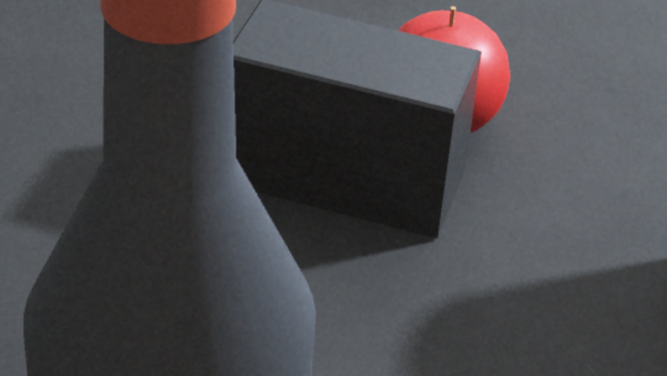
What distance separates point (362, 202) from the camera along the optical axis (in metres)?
0.717

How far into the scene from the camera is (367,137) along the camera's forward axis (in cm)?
69.2

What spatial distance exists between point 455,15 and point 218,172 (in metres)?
0.402

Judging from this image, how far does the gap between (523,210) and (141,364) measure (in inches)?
14.97

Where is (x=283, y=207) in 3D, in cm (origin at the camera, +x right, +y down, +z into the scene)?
(-2.3, 0.9, 72.9)

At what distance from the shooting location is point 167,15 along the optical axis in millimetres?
335

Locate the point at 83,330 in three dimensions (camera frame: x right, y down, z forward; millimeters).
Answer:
(-61, 35, 386)

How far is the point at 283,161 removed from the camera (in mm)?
717

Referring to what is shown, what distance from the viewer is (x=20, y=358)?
65.0 centimetres

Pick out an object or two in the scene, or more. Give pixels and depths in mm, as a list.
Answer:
- block (352, 115): 687 mm
- bottle (169, 229): 372 mm

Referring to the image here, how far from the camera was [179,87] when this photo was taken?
349 millimetres

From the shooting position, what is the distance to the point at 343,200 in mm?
720

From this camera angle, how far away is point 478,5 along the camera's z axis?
34.00 inches
